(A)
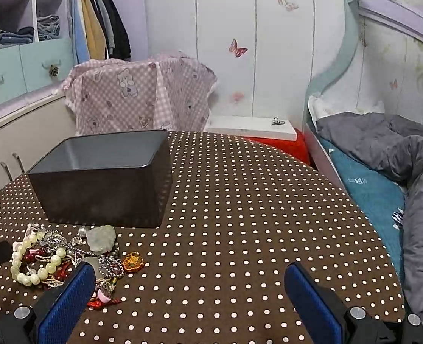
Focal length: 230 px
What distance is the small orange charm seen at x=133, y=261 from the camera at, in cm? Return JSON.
{"value_cm": 17.3}
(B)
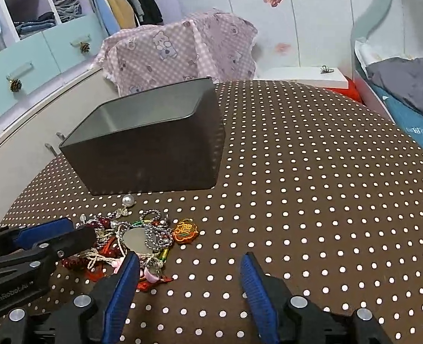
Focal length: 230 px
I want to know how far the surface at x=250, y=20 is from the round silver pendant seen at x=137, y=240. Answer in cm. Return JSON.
{"value_cm": 156.2}
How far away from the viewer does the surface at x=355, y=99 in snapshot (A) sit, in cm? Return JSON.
{"value_cm": 140.8}
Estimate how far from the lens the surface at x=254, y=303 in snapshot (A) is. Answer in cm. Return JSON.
{"value_cm": 14.9}
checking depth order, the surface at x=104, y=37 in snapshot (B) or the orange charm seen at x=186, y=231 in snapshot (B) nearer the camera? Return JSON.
{"value": "orange charm seen at x=186, y=231 in snapshot (B)"}
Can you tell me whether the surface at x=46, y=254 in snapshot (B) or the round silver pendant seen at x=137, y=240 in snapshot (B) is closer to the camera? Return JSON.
{"value": "surface at x=46, y=254 in snapshot (B)"}
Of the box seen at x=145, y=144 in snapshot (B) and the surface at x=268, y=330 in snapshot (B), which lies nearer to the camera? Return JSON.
{"value": "surface at x=268, y=330 in snapshot (B)"}
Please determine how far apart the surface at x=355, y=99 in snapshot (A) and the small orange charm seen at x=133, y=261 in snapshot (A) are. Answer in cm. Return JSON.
{"value_cm": 177.0}
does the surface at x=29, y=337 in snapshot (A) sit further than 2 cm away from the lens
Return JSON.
{"value": true}
